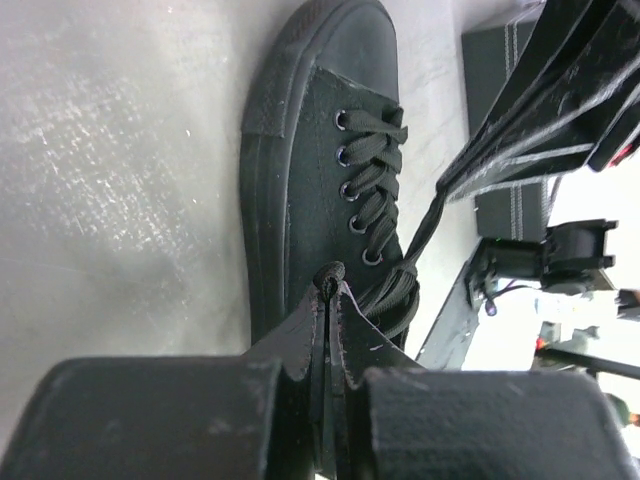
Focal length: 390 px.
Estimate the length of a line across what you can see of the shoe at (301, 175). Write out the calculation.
Actual size ~ 8.2 cm
Edge pixels: (240, 180), (400, 169)
Size in pixels = sqrt((400 - 240)**2 + (180 - 169)**2) = 160 px
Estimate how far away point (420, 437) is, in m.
0.03
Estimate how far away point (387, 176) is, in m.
0.20
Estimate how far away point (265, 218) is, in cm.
17.9
